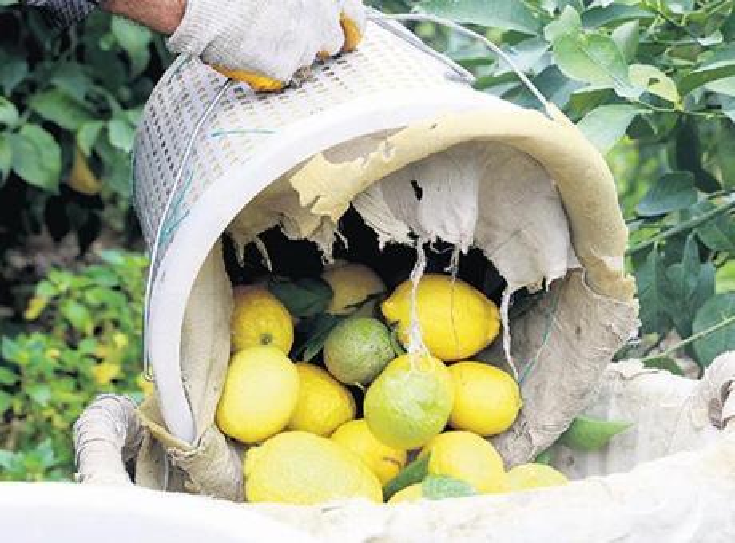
Operator: For a 0.1ft opening, is the green lemon at (358, 350) narrow enough?
Robot: No.
Operator: In the real world, how wide is the metal wire handle at (213, 104)?
Robot: 1.0ft.
Operator: Q: distance between the metal wire handle at (213, 104) and the white plastic basket at (256, 150)?
Robot: 0.4ft.
Operator: Please estimate how far the green lemon at (358, 350) lies from the yellow lemon at (305, 471).
Robot: 0.4ft.
Operator: How long is the yellow lemon at (305, 471), as best you can tell?
Robot: 0.3ft.
